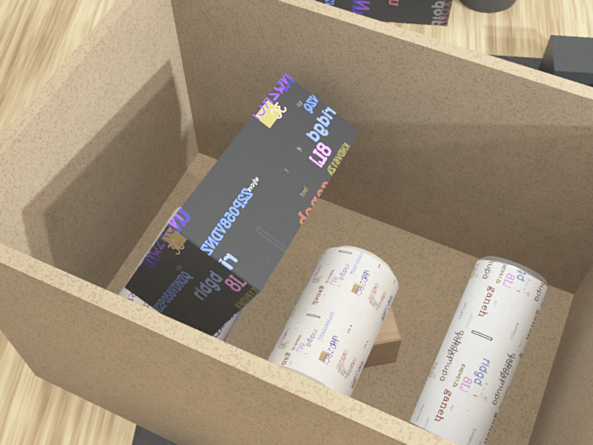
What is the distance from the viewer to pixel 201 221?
460 mm

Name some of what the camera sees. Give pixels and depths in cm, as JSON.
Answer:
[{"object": "box", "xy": [244, 211], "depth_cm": 47.7}, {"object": "jar", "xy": [337, 318], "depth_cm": 52.0}]

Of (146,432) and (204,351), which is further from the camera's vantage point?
(146,432)

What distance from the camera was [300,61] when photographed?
56.8cm

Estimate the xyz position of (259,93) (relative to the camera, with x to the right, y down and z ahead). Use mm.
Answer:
(-29, -104, 620)

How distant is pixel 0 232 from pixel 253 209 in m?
0.160

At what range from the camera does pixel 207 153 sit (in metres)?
0.727

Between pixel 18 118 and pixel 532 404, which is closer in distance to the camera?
pixel 18 118

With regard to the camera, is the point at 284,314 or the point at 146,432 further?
the point at 284,314

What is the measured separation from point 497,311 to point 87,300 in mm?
273

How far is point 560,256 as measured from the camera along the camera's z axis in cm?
61.6

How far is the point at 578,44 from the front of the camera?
0.745 m

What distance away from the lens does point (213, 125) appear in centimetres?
68.6

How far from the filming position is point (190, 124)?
27.23 inches

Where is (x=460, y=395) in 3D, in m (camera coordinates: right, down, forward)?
(0.109, 0.115, 0.513)

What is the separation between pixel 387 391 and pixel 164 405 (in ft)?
0.607

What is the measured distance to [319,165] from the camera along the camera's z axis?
0.522 metres

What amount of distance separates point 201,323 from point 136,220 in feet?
0.590
